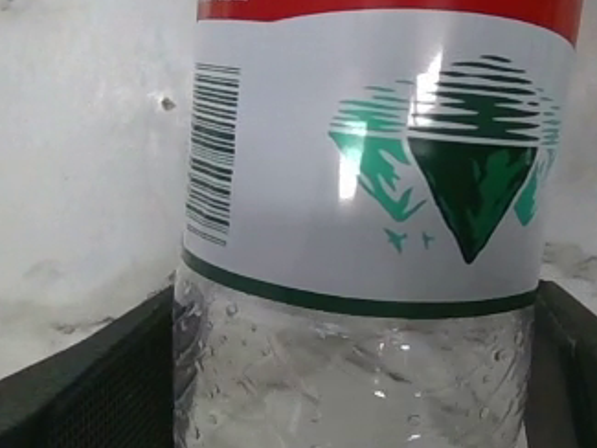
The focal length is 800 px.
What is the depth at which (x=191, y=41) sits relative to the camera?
7.15 inches

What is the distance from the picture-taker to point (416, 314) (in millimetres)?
104

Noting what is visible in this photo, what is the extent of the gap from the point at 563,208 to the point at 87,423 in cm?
12.4

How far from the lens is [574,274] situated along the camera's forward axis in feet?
0.602

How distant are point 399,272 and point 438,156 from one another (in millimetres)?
16

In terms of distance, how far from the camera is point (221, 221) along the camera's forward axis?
0.359 feet

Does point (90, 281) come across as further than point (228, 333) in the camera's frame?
Yes

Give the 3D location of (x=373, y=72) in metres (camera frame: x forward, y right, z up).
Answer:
(0.097, 0.009, 0.019)

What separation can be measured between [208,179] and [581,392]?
5.6cm

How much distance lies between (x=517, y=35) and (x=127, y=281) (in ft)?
0.403

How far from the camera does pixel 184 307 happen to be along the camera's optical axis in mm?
123

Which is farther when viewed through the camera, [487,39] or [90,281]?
[90,281]

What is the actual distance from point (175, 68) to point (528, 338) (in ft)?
0.339

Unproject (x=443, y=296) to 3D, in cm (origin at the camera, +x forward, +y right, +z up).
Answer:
(10.5, 1.9, -1.0)

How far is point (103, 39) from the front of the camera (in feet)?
0.602

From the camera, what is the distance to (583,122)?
176 millimetres

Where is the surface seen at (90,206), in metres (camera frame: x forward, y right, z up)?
(0.191, -0.047, 0.004)

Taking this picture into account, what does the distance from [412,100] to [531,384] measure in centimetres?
5.7

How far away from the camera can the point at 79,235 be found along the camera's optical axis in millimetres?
193

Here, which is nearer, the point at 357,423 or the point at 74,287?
the point at 357,423

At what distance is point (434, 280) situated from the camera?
0.104 metres
